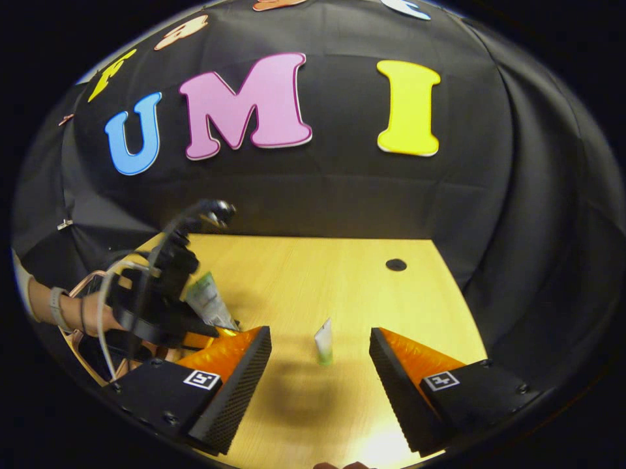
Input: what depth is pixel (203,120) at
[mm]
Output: 438
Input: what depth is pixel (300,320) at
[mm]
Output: 376
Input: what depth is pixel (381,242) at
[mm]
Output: 619
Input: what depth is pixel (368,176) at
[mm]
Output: 514
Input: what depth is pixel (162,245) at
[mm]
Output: 179
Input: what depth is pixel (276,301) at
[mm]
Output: 426
